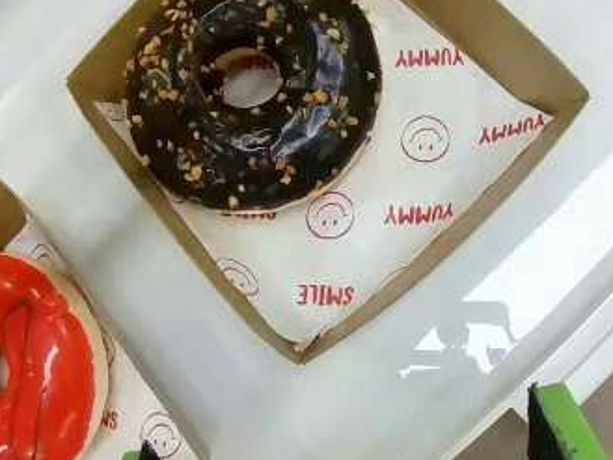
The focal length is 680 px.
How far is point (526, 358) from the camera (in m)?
0.22
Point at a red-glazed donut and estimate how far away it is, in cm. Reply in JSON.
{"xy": [12, 440], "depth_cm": 23.0}
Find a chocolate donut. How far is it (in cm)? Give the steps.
Position in the image: (228, 157)
Edge pixels: (129, 86), (379, 86)
Apparent size = 379 - 129 = 250 px
Actual size ≈ 8.6 cm
Distance = focal length × actual size / apparent size = 680 × 8.6 / 250 = 23.4 cm
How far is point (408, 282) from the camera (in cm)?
22.8
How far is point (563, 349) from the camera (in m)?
0.20
